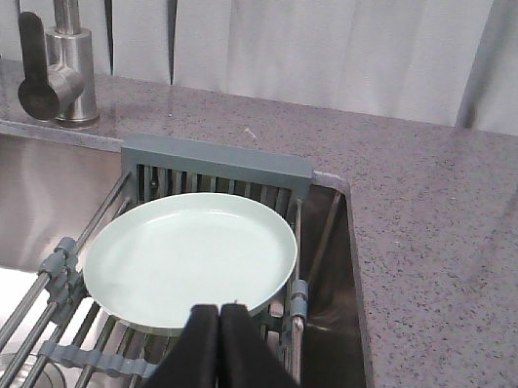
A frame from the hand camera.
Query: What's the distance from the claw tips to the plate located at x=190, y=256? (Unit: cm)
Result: About 32.1cm
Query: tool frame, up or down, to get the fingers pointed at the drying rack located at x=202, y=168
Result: Down
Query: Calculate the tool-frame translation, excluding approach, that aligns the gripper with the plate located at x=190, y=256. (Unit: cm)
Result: 2.4cm to the left, 12.0cm down
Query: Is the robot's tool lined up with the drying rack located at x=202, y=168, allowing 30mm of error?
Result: Nope
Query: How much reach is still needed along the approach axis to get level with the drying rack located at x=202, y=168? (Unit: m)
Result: About 0.370m
